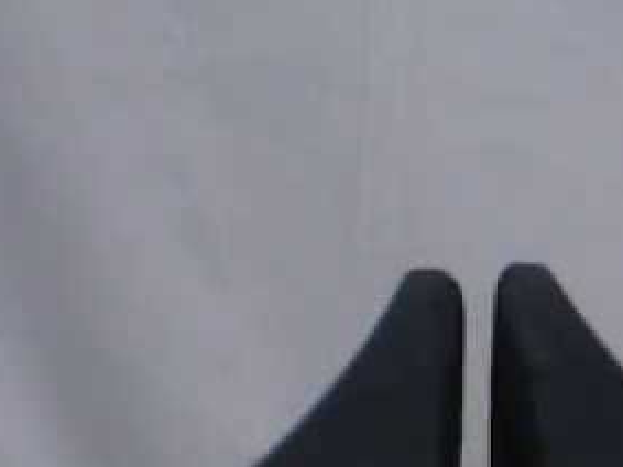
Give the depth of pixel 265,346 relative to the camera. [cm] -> 77.3 centimeters
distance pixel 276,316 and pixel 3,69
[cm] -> 25.9 centimeters
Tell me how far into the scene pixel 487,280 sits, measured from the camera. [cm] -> 73.8 centimeters
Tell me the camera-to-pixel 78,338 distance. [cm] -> 79.9 centimeters
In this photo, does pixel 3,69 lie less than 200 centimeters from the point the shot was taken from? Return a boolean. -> True
